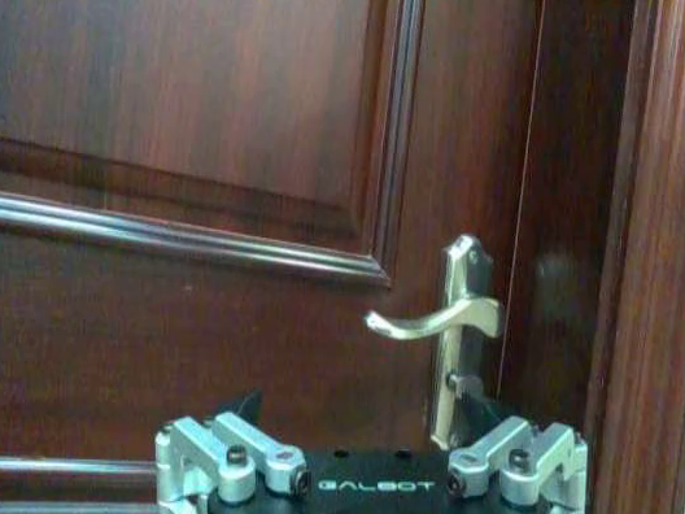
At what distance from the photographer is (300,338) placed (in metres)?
0.341

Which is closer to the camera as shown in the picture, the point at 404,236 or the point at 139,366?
the point at 139,366

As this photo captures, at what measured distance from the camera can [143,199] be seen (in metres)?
0.309

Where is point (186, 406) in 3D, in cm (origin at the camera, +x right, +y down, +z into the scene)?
(-12.0, 8.6, 32.2)

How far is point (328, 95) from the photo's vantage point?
1.109 feet

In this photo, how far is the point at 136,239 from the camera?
30.7 cm

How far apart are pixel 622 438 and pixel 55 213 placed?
0.409 m

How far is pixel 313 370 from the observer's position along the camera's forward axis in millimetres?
345

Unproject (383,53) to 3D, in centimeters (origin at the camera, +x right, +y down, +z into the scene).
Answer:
(3.4, -12.6, 34.7)

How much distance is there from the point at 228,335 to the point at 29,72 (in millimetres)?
193

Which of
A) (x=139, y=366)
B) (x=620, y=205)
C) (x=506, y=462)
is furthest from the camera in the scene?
(x=139, y=366)

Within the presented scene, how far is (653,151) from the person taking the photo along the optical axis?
0.922ft

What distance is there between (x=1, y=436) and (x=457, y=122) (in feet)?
1.284

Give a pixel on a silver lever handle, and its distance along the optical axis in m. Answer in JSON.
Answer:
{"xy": [446, 321], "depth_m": 0.319}

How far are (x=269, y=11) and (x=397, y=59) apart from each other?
4.22 inches

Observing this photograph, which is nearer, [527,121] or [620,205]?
[620,205]

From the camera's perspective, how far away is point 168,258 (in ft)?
1.028

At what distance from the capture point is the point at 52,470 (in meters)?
0.301
